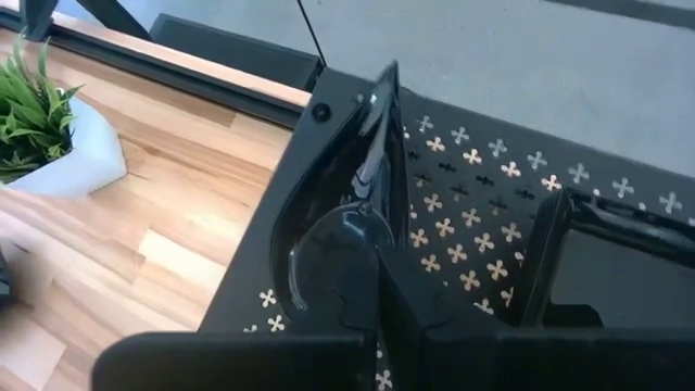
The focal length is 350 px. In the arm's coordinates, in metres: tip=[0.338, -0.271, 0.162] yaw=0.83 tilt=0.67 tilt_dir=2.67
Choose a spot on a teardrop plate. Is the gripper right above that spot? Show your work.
Teardrop plate: at (342, 217)
Going straight down, the gripper lands at: (404, 283)
Offset right in the image ≈ -0.016 m
Offset up in the image ≈ 0.019 m
Image right, in the arm's axes = (cos(yaw), sin(yaw)) = (cos(0.83), sin(0.83)) = (0.675, 0.738)
Image up, in the arm's axes = (-sin(yaw), cos(yaw)) = (-0.738, 0.675)
Move = offset right × image right + offset up × image up = -0.016 × (0.675, 0.738) + 0.019 × (-0.738, 0.675) = (-0.025, 0.001) m
Goal = tip + move = (0.338, -0.271) + (-0.025, 0.001) = (0.313, -0.270) m
Length of the move = √((-0.025)² + 0.001²) = 0.025 m
Lined up (within 0.02 m)? 0.025 ≥ 0.02, so no
